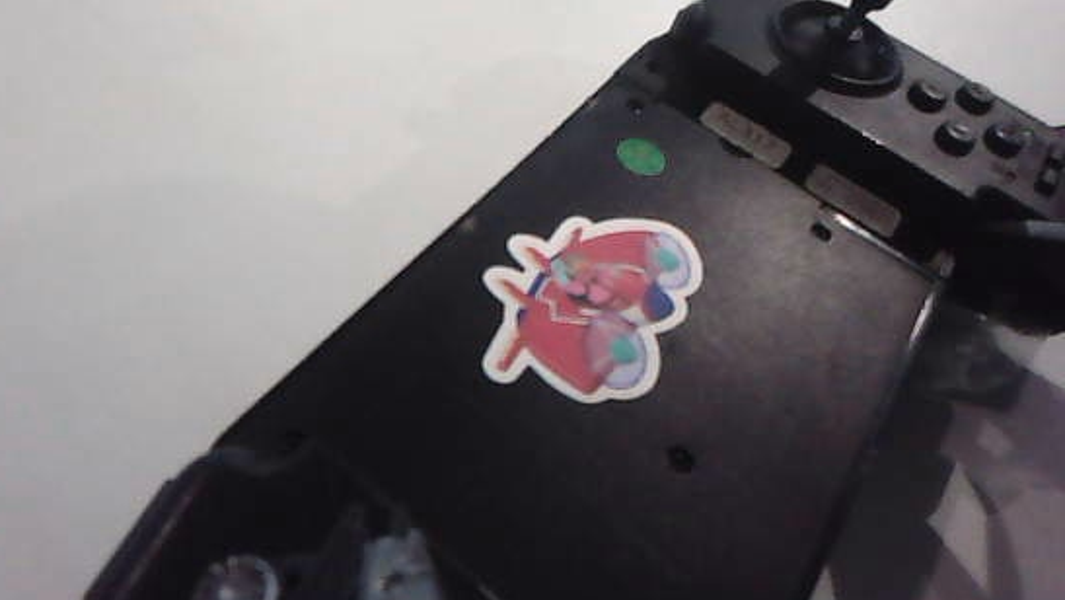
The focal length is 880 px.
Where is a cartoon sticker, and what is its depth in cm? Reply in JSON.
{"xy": [590, 297], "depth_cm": 15.6}
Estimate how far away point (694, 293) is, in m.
0.161
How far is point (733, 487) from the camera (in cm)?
13.8
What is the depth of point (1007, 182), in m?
0.186
